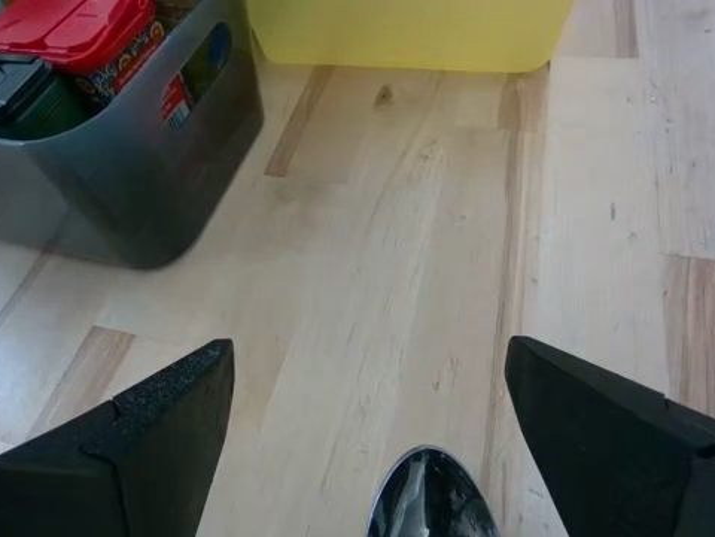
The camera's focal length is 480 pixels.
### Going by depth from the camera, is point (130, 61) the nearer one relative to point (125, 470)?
no

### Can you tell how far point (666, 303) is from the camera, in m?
0.181 m

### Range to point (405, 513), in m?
0.130 m

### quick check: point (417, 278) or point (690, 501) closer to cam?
point (690, 501)

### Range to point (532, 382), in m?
0.097 m

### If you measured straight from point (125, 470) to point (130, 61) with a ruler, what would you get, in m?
0.167 m

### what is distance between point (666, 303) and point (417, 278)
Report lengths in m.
0.090 m

